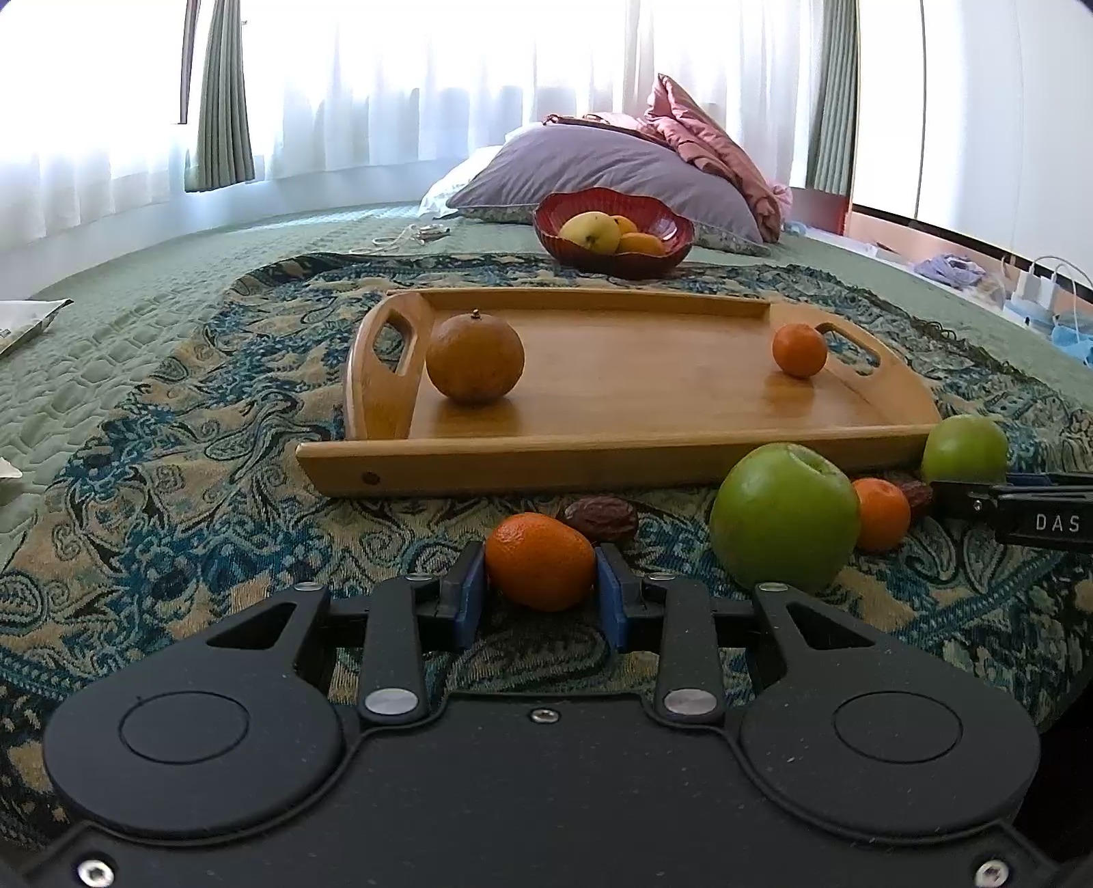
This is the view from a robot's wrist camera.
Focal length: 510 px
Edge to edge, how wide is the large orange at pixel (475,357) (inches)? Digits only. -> 2.0
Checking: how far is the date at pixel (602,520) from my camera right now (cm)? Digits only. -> 17.8
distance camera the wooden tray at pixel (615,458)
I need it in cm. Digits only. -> 20.9
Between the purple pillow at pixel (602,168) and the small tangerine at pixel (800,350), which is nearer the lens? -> small tangerine
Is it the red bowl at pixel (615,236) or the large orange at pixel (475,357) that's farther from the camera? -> red bowl
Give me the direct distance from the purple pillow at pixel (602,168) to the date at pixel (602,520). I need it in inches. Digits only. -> 38.8
